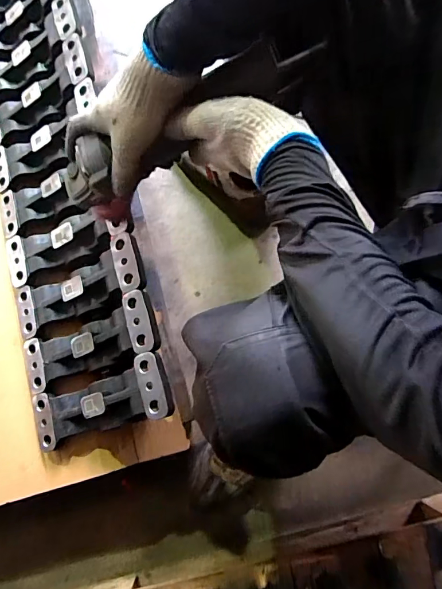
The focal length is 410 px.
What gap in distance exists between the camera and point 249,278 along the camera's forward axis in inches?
31.74

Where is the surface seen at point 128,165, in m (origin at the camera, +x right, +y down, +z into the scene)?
(-0.098, -0.133, 0.426)

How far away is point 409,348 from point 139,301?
0.353 m

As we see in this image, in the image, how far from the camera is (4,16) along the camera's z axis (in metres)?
0.680

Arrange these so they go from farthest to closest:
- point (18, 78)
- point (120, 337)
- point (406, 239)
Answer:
point (18, 78) → point (120, 337) → point (406, 239)

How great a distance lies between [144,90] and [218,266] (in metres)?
0.452

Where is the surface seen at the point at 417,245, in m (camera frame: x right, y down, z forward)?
(0.195, -0.048, 0.436)

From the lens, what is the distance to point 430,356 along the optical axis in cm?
23.6

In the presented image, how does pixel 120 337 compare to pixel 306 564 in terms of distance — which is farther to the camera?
pixel 306 564

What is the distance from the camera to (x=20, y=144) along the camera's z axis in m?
0.647

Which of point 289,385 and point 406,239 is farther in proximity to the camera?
point 406,239

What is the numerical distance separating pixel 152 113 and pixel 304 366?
0.270m

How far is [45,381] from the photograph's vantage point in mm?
572

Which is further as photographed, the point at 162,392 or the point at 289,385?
the point at 162,392

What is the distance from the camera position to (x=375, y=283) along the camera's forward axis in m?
0.271

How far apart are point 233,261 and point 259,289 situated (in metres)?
0.074

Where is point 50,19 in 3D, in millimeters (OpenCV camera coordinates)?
(-267, -421, 633)

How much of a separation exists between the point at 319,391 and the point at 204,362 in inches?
3.26

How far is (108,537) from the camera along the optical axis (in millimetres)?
678

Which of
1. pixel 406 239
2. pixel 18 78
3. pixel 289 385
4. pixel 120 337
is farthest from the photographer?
pixel 18 78

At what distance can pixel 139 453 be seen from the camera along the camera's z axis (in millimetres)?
588

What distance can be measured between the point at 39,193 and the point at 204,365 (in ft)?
1.520

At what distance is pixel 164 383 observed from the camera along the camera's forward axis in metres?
0.504
